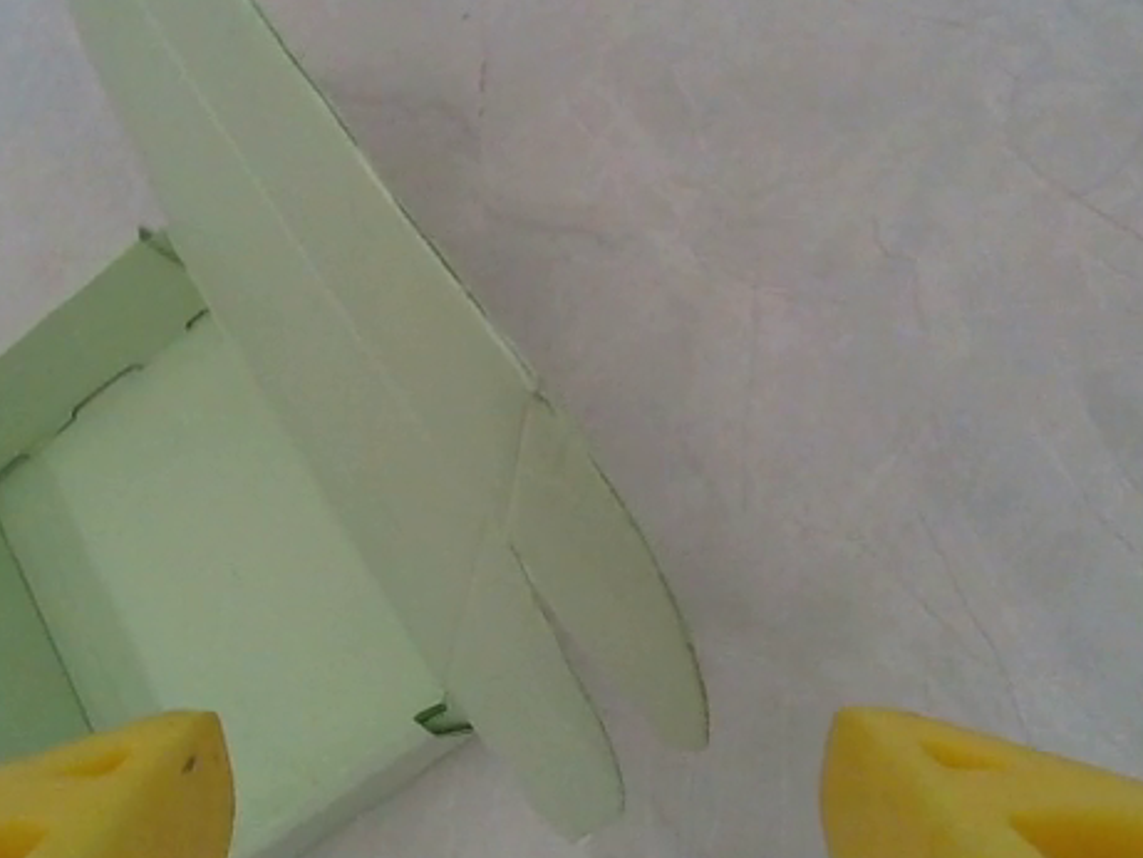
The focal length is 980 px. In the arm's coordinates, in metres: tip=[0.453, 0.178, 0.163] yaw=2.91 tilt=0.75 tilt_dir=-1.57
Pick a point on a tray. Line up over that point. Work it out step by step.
Tray: pixel (199, 544)
Going straight down, the gripper lands at: (656, 701)
Error right in the image ≈ -0.127 m
Error up in the image ≈ 0.043 m
Image right, in the arm's axes = (cos(yaw), sin(yaw)) = (cos(2.91), sin(2.91)) = (-0.973, 0.230)
Image up, in the arm's axes = (-sin(yaw), cos(yaw)) = (-0.230, -0.973)
Move = error right · image right + error up · image up = -0.127 · (-0.973, 0.230) + 0.043 · (-0.230, -0.973) = (0.114, -0.071) m
Target = tip + move = (0.453, 0.178) + (0.114, -0.071) = (0.567, 0.107) m
Distance to move = √(0.114² + (-0.071)²) = 0.134 m
Lined up before the move (within 0.02 m)? 0.134 ≥ 0.02, so no
